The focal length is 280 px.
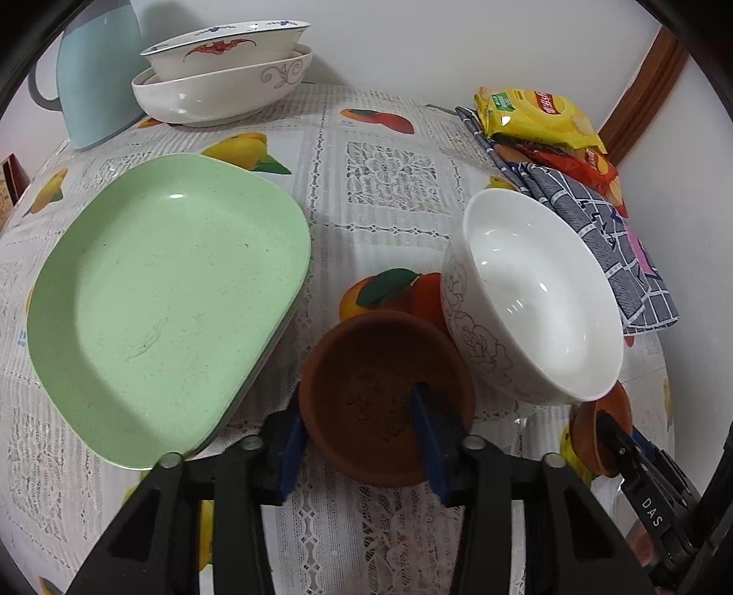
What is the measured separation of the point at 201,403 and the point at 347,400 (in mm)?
63

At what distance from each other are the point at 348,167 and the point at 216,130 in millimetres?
140

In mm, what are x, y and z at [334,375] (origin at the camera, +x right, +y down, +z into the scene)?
(-11, 24, 115)

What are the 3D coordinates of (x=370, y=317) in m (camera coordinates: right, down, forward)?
(0.003, 0.000, 0.114)

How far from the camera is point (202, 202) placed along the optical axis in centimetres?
12.9

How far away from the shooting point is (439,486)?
0.229 ft

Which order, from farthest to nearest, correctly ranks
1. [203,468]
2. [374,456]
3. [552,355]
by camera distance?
[552,355]
[374,456]
[203,468]

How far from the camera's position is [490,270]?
6.51 inches

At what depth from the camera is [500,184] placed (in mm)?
233

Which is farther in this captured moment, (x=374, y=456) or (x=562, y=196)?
(x=562, y=196)

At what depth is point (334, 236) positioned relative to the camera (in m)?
0.165

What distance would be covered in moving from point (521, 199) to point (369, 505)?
184 mm

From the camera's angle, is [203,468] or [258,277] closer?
[203,468]

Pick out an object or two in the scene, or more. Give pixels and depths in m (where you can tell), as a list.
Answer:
- pale blue kettle (96, 73)
- large white bowl (536, 298): 0.163 m

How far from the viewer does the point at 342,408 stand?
0.384 ft

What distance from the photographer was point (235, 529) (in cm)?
4.5

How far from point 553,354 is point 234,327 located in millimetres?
181

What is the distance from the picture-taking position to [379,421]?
0.119m
